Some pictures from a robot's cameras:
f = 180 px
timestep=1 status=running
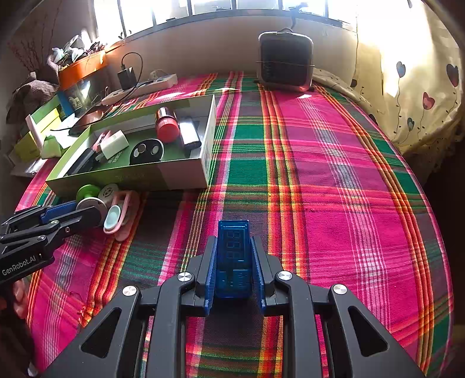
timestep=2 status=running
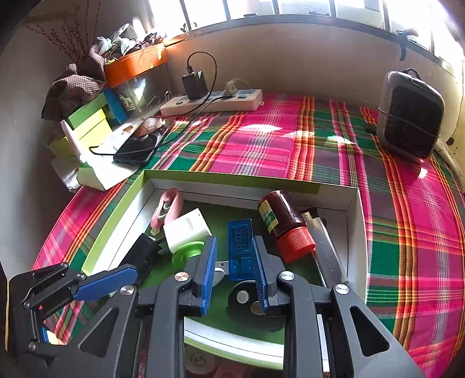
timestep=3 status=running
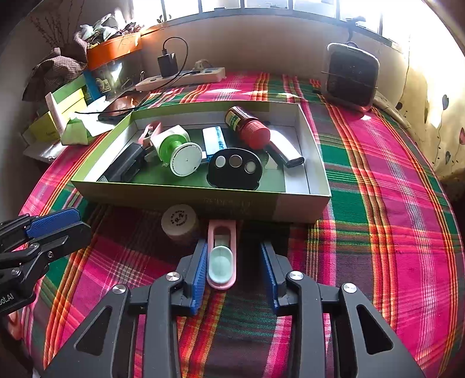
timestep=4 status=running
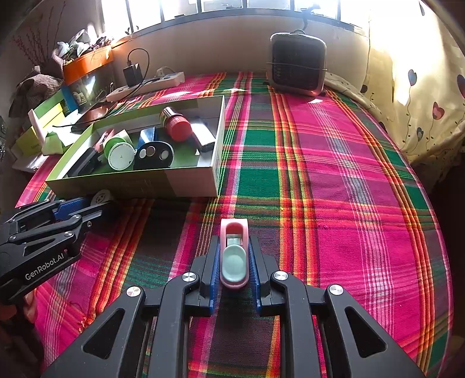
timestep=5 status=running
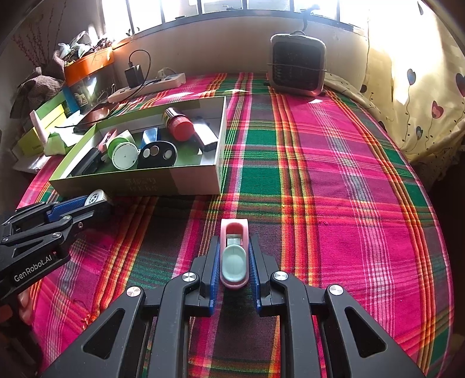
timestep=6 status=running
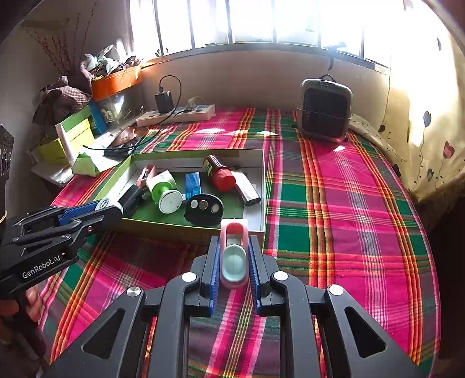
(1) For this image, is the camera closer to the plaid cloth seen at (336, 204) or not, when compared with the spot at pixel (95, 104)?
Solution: Yes.
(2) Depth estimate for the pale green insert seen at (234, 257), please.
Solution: 101 mm.
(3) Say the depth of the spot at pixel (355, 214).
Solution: 208 mm.
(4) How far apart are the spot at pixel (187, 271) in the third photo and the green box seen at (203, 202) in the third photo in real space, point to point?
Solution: 56 mm.
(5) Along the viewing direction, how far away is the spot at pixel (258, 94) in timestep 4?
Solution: 319 mm.
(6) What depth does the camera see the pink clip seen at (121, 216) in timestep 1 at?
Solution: 129 mm.
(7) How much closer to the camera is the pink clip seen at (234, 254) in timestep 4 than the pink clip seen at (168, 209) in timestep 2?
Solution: 84 mm.
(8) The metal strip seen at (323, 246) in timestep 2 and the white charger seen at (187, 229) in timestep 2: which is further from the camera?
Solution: The white charger.
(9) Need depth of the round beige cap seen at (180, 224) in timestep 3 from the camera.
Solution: 122 mm.
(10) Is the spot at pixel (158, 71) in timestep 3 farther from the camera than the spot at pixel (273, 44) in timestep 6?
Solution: Yes.
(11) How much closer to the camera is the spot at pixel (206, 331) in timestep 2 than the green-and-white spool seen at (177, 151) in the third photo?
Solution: 40 mm.
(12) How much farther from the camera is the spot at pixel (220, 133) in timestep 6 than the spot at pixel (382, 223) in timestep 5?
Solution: 280 mm.
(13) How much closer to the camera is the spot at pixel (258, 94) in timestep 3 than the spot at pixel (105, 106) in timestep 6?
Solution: 208 mm.
